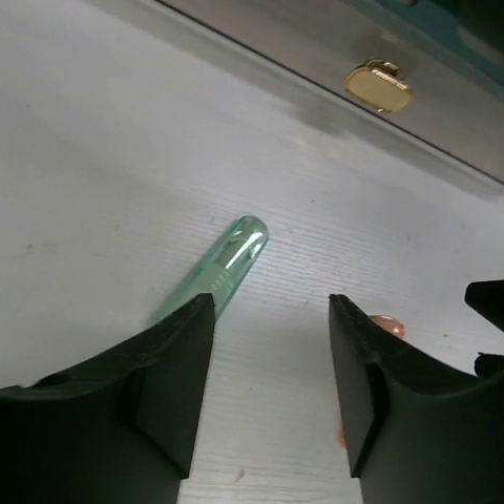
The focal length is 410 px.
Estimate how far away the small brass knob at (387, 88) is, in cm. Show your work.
True size ≈ 3.7 cm
Endpoints: (354, 69), (409, 101)
Size in pixels = √((409 − 354)² + (101 − 69)²) = 64 px
Distance = focal length × true size ÷ size in pixels = 410 × 3.7 ÷ 64 = 23.7 cm
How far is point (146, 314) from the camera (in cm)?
21.2
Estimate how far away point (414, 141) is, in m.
0.297
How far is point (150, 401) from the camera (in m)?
0.081
